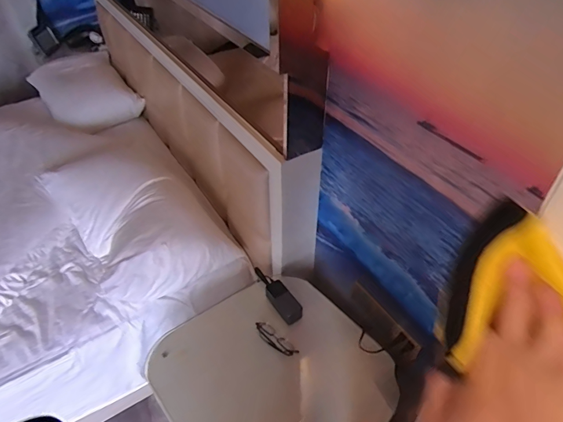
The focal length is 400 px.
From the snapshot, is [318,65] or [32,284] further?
[32,284]

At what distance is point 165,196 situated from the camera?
135.8 cm

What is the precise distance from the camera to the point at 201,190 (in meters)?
1.527

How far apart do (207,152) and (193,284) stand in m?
0.459

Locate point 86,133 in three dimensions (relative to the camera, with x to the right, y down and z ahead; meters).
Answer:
(-0.909, -0.361, 1.859)

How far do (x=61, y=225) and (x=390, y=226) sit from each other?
3.876ft

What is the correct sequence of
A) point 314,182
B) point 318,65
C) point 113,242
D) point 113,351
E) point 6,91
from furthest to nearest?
1. point 6,91
2. point 113,242
3. point 113,351
4. point 314,182
5. point 318,65

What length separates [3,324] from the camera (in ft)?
3.943

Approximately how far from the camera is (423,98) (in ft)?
2.277

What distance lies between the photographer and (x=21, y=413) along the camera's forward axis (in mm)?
1146

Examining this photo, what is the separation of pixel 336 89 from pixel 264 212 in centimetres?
50.9

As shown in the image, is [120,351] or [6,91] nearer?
[120,351]

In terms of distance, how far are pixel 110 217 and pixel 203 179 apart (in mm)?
351

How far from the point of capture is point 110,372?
4.062ft

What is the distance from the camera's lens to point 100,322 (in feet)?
3.946

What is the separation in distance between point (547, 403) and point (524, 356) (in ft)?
0.098

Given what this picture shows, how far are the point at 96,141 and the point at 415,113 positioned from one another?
1.513m

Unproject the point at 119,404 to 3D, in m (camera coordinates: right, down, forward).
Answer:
(-0.559, 0.667, 1.377)

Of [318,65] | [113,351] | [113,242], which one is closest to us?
[318,65]

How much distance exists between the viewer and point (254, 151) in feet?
3.959

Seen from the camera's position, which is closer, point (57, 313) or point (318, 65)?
point (318, 65)

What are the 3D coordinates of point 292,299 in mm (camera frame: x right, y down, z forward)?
(31, 252, 1137)

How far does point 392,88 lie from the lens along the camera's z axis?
2.403ft
